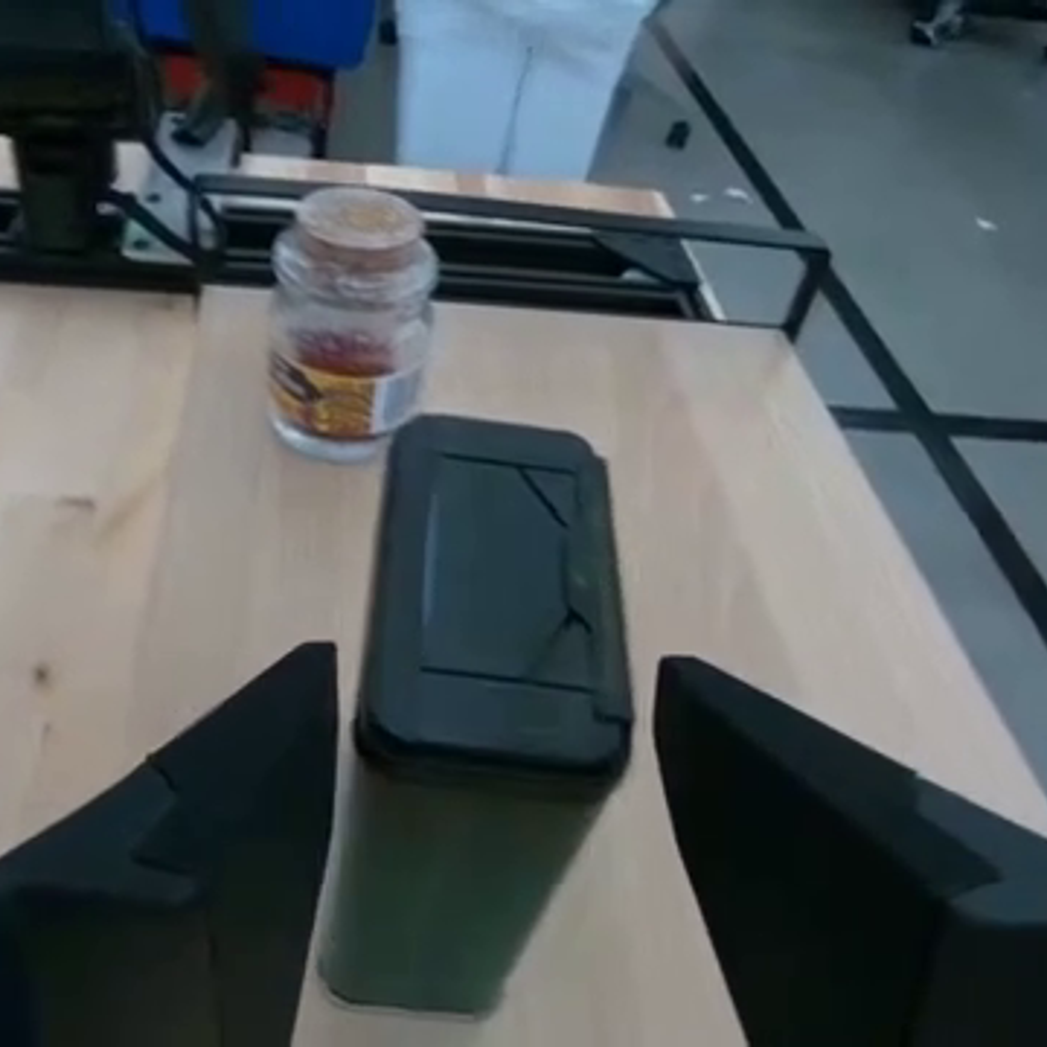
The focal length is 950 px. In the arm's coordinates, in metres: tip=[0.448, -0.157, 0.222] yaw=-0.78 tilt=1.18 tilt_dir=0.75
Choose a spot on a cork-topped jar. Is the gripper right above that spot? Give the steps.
Cork-topped jar: at (356, 260)
Going straight down, the gripper lands at: (506, 689)
Offset right in the image ≈ -0.023 m
Offset up in the image ≈ 0.134 m
Image right, in the arm's axes = (cos(yaw), sin(yaw)) = (cos(-0.78), sin(-0.78)) = (0.711, -0.703)
Image up, in the arm's axes = (-sin(yaw), cos(yaw)) = (0.703, 0.711)
Move = offset right × image right + offset up × image up = -0.023 × (0.711, -0.703) + 0.134 × (0.703, 0.711) = (0.078, 0.111) m
Goal = tip + move = (0.448, -0.157) + (0.078, 0.111) = (0.526, -0.046) m
Distance to move = √(0.078² + 0.111²) = 0.136 m
Lined up (within 0.02 m)? 0.136 ≥ 0.02, so no
